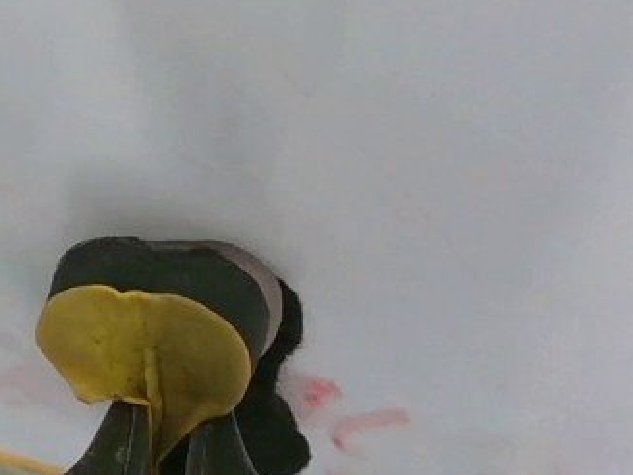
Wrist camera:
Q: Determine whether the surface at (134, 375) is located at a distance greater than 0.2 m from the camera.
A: No.
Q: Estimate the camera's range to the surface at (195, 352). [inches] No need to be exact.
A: It's about 5 in away.
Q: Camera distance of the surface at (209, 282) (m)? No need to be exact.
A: The depth is 0.12 m.
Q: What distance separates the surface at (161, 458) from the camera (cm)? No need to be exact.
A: It's 11 cm away.
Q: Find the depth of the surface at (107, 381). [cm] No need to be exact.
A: 12 cm from the camera.
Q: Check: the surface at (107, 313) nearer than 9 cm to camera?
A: No.
